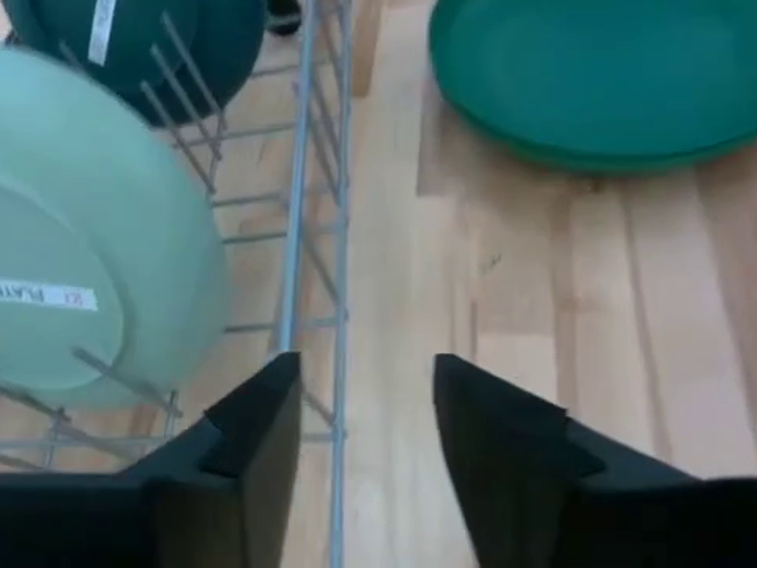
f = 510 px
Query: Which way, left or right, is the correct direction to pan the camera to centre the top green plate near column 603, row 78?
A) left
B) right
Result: B
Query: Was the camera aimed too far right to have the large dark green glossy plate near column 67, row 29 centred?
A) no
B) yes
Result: B
